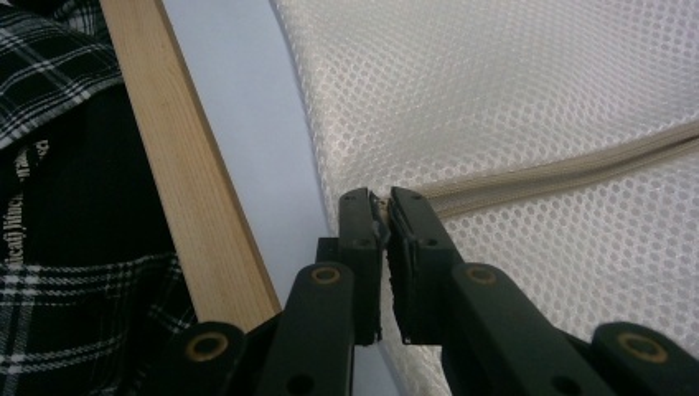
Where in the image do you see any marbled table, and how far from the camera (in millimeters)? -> I can't tell, because I don't see any marbled table.
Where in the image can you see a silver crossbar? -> I can't spot any silver crossbar.
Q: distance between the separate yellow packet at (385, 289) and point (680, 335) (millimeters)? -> I can't tell, because I don't see any separate yellow packet.
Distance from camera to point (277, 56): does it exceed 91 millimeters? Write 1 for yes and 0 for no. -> 1
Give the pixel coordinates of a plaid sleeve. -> (50, 50)
